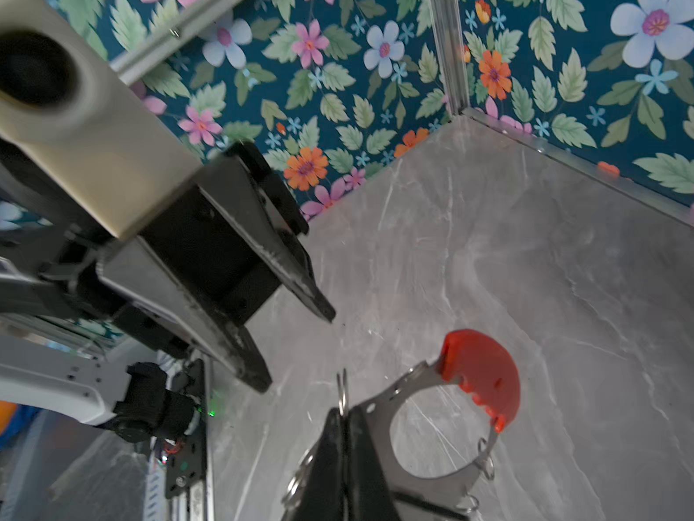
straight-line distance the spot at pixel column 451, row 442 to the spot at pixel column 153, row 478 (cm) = 47.4
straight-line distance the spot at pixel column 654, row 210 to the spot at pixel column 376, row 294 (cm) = 38.4
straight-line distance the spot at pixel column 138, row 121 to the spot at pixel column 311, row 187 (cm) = 60.6
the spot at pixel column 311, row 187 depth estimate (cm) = 71.5
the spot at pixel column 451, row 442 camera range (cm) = 34.9
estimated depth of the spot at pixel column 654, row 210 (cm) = 38.8
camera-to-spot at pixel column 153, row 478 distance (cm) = 48.6
